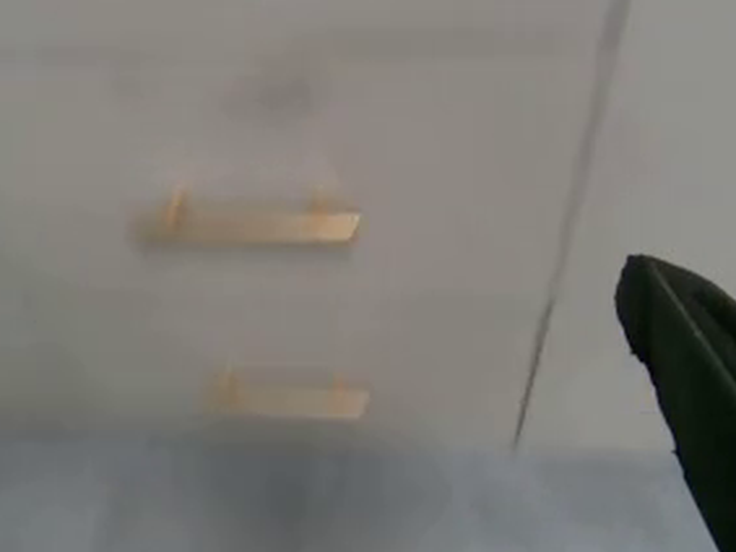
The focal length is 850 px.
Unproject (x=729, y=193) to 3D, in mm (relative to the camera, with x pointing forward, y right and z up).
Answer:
(561, 218, 50)

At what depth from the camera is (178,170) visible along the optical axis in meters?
0.545

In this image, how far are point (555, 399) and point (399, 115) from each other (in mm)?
350

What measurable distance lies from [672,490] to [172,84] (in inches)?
24.21

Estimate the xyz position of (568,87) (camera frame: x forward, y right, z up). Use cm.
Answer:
(49.4, 10.8, 10.4)

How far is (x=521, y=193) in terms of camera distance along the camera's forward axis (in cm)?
56.0

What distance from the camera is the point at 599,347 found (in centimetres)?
69.3

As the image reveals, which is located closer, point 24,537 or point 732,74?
point 732,74

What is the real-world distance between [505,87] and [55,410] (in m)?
0.629

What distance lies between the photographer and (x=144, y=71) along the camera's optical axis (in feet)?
1.579

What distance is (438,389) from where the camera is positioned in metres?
0.750

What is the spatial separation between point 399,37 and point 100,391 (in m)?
0.481

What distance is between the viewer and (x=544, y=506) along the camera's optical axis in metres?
0.827

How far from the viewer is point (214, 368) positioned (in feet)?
2.422

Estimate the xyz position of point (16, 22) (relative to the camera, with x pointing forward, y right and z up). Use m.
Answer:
(0.454, -0.196, 0.142)

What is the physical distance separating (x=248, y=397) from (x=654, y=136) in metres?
0.418

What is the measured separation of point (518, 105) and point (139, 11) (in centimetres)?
21.9

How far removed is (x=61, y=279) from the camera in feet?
2.112

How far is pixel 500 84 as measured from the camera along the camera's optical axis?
1.612ft
